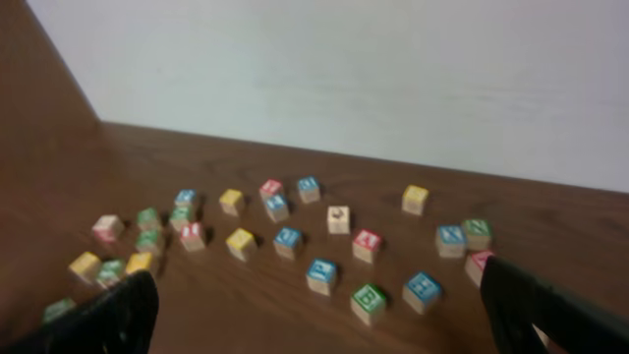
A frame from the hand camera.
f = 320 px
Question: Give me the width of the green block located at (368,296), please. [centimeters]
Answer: 2.9 centimeters

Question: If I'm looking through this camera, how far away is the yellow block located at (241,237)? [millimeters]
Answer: 473 millimeters

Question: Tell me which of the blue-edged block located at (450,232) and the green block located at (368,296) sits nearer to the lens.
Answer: the green block

